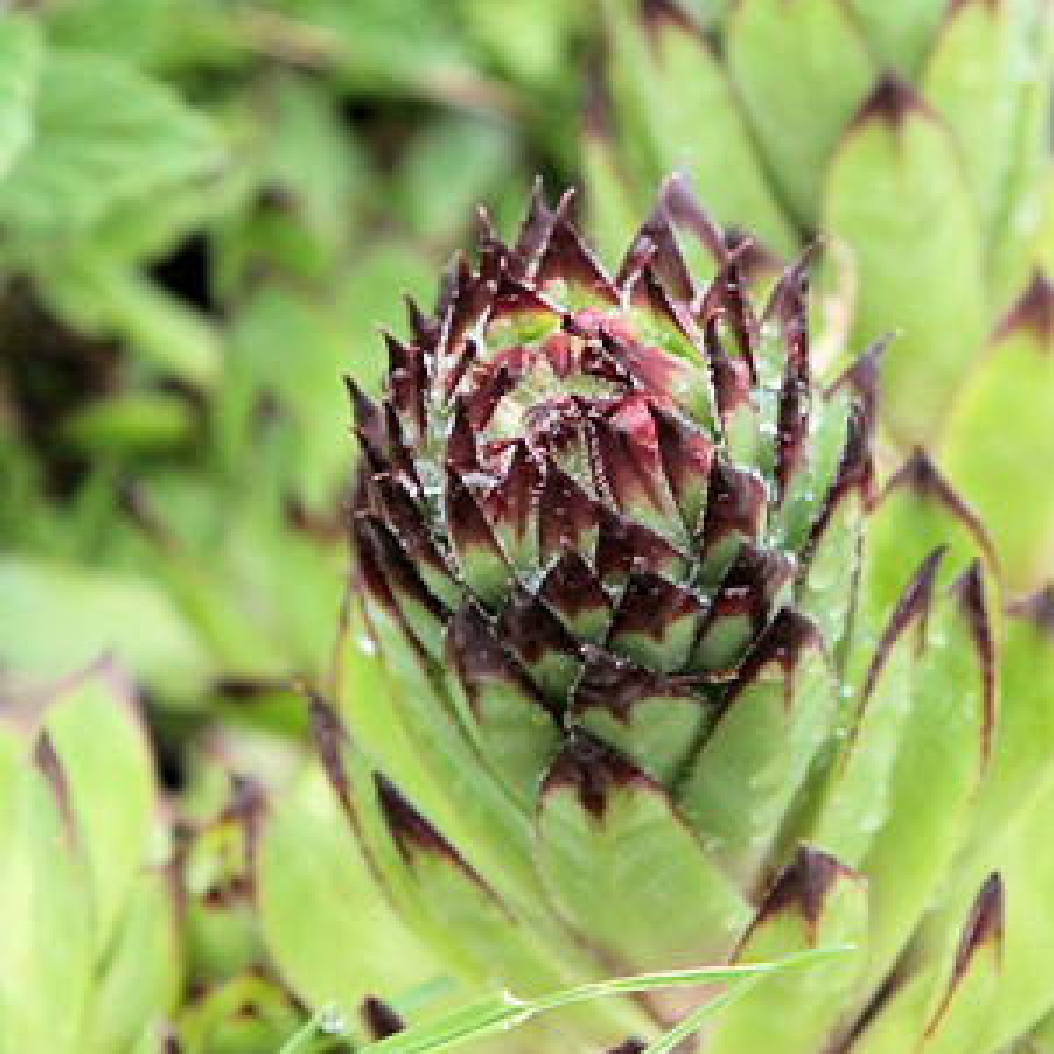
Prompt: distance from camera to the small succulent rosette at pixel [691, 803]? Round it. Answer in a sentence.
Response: It's 29 cm away.

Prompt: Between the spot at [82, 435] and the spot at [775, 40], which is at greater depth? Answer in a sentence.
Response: The spot at [82, 435] sits farther back.

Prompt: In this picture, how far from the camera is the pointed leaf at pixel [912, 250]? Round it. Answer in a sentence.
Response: It's 35 cm away.

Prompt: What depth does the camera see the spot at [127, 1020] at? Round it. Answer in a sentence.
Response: The depth is 34 cm.

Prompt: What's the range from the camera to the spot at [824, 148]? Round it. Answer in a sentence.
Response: It's about 36 cm away.

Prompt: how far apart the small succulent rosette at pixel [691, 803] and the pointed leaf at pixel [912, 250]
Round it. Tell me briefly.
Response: Straight line: 8 cm.

